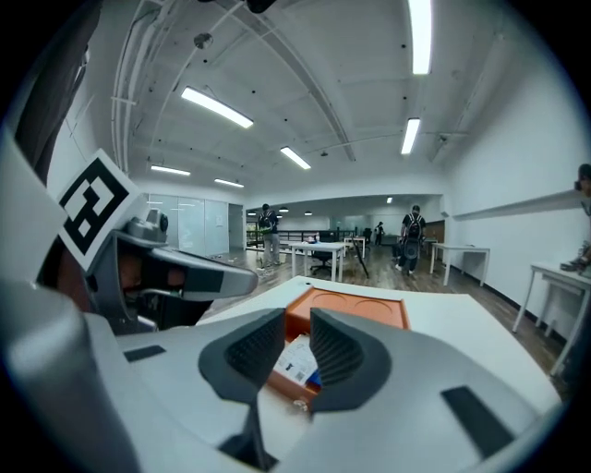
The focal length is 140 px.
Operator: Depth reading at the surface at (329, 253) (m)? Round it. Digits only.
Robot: 3.1
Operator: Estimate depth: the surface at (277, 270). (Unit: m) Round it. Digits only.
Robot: 3.4
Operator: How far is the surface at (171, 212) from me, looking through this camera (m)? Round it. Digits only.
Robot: 3.9
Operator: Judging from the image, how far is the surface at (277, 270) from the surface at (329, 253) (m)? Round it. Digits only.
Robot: 1.3
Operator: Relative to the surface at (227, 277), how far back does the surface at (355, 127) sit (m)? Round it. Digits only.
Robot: 2.5
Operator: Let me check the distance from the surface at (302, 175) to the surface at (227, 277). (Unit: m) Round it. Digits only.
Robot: 5.5
